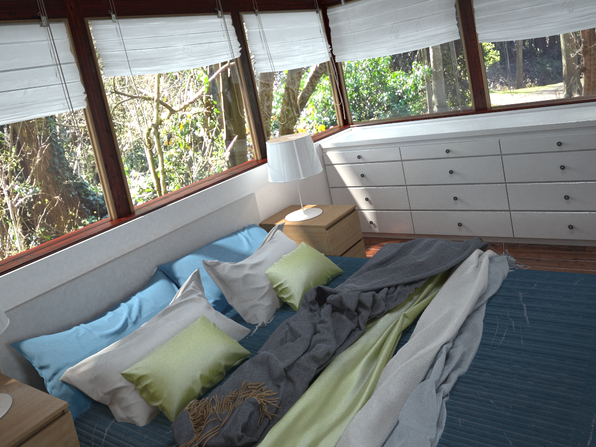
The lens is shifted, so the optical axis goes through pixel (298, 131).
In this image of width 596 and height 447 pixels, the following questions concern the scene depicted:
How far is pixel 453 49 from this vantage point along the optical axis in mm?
4403

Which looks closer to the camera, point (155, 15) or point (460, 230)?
point (155, 15)

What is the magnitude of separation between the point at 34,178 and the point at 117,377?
3.67 feet

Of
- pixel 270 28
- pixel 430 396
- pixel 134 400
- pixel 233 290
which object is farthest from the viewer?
pixel 270 28

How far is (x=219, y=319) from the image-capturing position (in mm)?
2543

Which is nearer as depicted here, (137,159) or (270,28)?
(137,159)

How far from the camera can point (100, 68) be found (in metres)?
3.02

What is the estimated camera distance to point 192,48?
3561 millimetres

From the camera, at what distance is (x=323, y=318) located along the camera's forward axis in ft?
7.49

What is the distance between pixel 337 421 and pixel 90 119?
207cm

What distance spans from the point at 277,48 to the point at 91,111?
184 centimetres

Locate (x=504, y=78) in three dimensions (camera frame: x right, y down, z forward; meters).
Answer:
(1.72, -0.44, 4.21)

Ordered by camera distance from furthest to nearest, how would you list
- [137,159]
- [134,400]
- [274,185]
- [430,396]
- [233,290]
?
1. [274,185]
2. [137,159]
3. [233,290]
4. [134,400]
5. [430,396]

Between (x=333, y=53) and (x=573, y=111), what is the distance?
218cm

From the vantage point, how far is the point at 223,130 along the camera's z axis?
3791mm

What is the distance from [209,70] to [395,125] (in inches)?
74.4

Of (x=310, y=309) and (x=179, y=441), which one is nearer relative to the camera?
(x=179, y=441)

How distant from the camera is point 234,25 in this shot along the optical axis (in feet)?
13.1

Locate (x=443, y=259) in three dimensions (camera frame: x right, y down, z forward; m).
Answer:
(0.78, 0.69, 2.73)

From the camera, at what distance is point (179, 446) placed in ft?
5.96

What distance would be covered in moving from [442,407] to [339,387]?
1.23 feet

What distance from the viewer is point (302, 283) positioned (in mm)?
2805

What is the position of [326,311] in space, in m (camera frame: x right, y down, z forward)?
(0.13, 0.82, 2.32)
